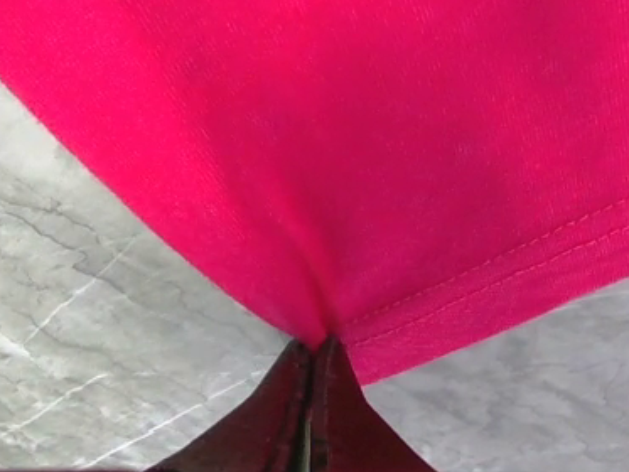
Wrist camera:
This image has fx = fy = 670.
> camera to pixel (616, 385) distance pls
6.5in
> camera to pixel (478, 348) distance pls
6.0in
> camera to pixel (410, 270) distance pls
5.2in
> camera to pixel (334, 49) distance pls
4.0in
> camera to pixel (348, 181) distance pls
4.7in
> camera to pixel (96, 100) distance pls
4.2in
